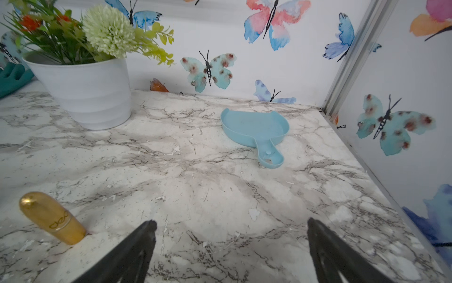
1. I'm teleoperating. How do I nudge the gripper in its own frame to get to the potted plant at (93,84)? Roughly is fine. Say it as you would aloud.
Left by twenty-one centimetres, then up by five centimetres, then forward by nineteen centimetres
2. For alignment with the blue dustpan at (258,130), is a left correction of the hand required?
No
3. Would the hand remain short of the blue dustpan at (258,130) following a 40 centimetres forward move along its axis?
No
